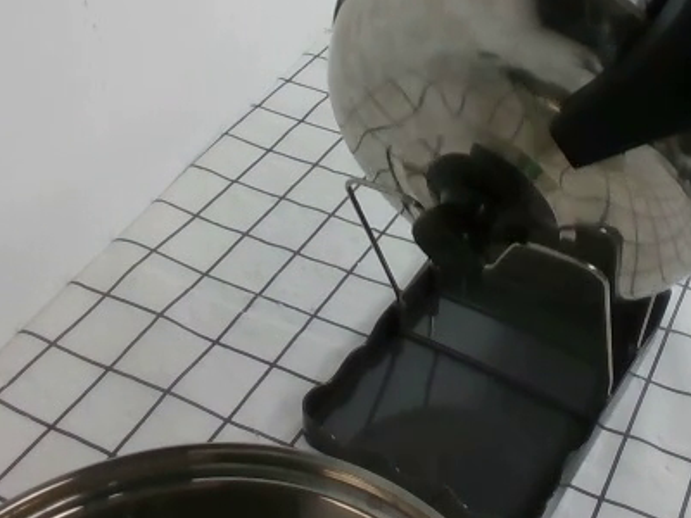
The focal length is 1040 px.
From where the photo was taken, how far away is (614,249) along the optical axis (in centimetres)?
46.4

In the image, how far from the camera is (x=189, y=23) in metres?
0.727

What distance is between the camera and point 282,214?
76.0cm

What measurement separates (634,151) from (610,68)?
4.2 cm

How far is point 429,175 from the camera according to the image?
19.04 inches

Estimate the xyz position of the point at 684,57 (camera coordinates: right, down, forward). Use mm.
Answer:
(121, -72, 366)

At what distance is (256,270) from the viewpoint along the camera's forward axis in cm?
71.2

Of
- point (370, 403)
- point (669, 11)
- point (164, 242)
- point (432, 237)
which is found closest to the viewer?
point (669, 11)

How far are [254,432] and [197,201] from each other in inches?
8.97

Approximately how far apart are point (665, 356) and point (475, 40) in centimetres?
29.8

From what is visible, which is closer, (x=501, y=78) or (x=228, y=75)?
(x=501, y=78)

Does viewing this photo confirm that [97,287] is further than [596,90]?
Yes

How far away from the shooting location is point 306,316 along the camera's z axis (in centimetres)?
67.7

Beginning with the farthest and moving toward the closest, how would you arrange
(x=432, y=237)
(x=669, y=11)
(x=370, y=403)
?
(x=370, y=403) → (x=432, y=237) → (x=669, y=11)

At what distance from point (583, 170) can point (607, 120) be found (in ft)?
0.155

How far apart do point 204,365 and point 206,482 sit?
0.241m

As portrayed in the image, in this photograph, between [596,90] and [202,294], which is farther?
[202,294]

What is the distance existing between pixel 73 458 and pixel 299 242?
0.224m

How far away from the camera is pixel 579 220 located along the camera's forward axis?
45.6 centimetres

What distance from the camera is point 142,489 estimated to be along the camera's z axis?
1.327ft

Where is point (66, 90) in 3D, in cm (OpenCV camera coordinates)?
(-16.5, -10.0, 62.7)

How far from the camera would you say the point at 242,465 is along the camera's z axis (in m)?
0.407

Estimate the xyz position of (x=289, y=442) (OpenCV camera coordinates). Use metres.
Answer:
(-0.031, 0.104, 0.594)
